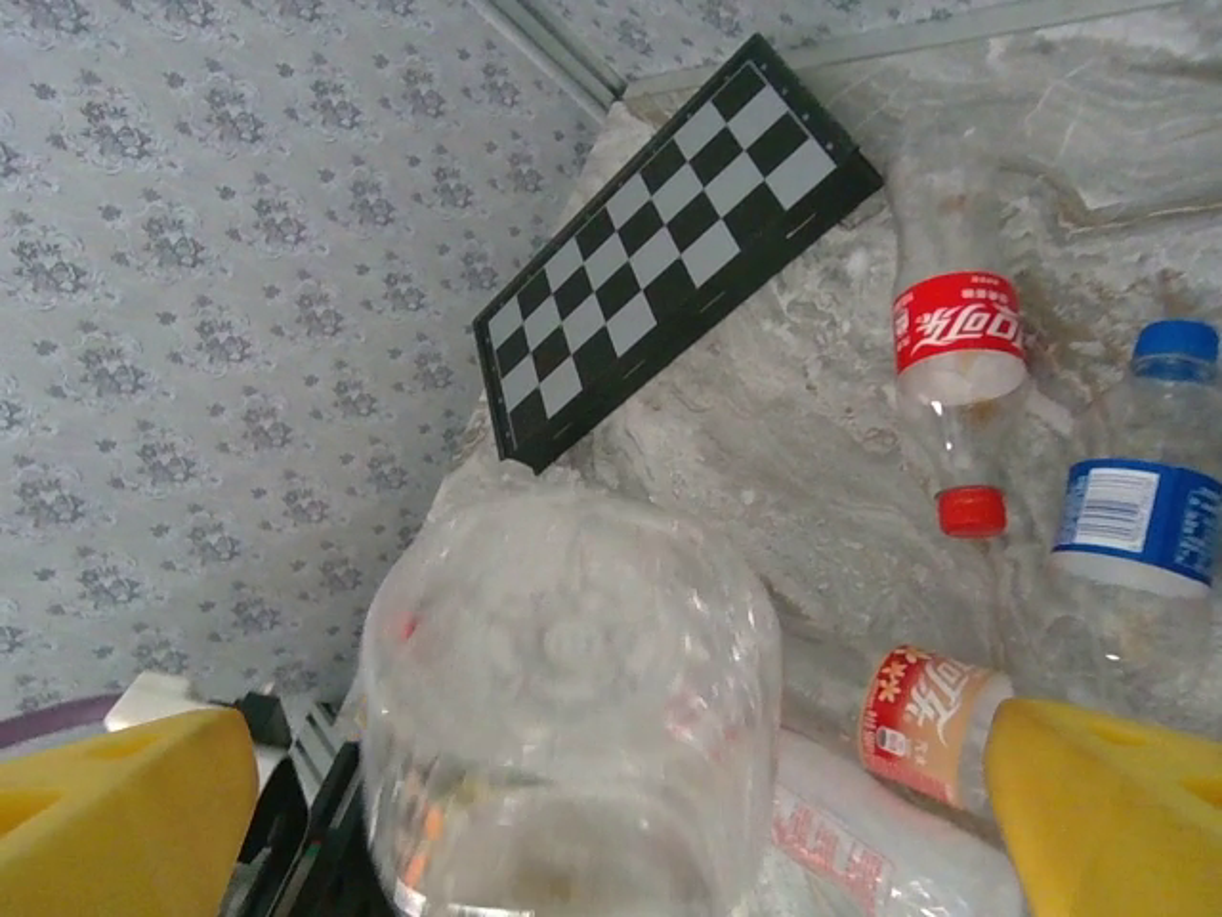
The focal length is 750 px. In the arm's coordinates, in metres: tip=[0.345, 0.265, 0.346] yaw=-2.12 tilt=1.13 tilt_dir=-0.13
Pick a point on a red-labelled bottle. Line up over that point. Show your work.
Red-labelled bottle: pixel (961, 344)
Going straight down, the gripper lands at: (1140, 836)
Offset right in the picture ≈ 0.004 m
Offset up in the picture ≈ 0.212 m
Picture right, in the arm's axes = (cos(yaw), sin(yaw)) = (cos(-2.12), sin(-2.12)) = (-0.522, -0.853)
Picture up, in the arm's axes = (-sin(yaw), cos(yaw)) = (0.853, -0.522)
Move = offset right × picture right + offset up × picture up = 0.004 × (-0.522, -0.853) + 0.212 × (0.853, -0.522) = (0.179, -0.114) m
New position = tip + move = (0.345, 0.265) + (0.179, -0.114) = (0.524, 0.151) m
Length of the move = √(0.179² + (-0.114)²) = 0.212 m
Lined up to begin with (within 0.02 m)? 0.212 ≥ 0.02, so no
